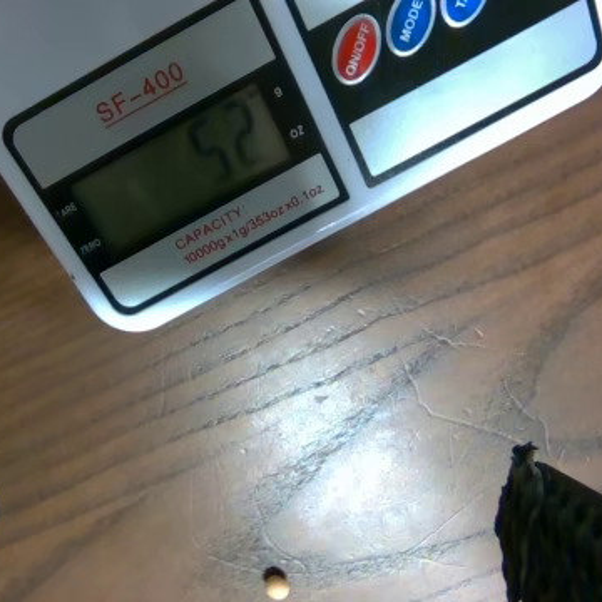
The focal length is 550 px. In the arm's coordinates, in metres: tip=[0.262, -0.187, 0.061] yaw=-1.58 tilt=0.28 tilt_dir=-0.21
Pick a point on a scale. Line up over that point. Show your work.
Scale: pixel (203, 127)
Where the gripper would land: (232, 367)
Offset right in the picture ≈ -0.009 m
Offset up in the picture ≈ 0.068 m
Picture right, in the arm's axes = (cos(yaw), sin(yaw)) = (cos(-1.58), sin(-1.58)) = (-0.009, -1.000)
Picture up, in the arm's axes = (-sin(yaw), cos(yaw)) = (1.000, -0.009)
Move = offset right × picture right + offset up × picture up = -0.009 × (-0.009, -1.000) + 0.068 × (1.000, -0.009) = (0.068, 0.008) m
New position = tip + move = (0.262, -0.187) + (0.068, 0.008) = (0.330, -0.179) m
Distance to move = √(0.068² + 0.008²) = 0.068 m
Lined up to begin with (within 0.02 m)? 0.068 ≥ 0.02, so no
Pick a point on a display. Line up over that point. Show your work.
Display: pixel (158, 186)
Where the gripper would land: (232, 367)
Offset right in the picture ≈ -0.019 m
Offset up in the picture ≈ 0.054 m
Picture right, in the arm's axes = (cos(yaw), sin(yaw)) = (cos(-1.58), sin(-1.58)) = (-0.009, -1.000)
Picture up, in the arm's axes = (-sin(yaw), cos(yaw)) = (1.000, -0.009)
Move = offset right × picture right + offset up × picture up = -0.019 × (-0.009, -1.000) + 0.054 × (1.000, -0.009) = (0.054, 0.019) m
New position = tip + move = (0.262, -0.187) + (0.054, 0.019) = (0.316, -0.168) m
Distance to move = √(0.054² + 0.019²) = 0.057 m
Lined up to begin with (within 0.02 m)? 0.057 ≥ 0.02, so no
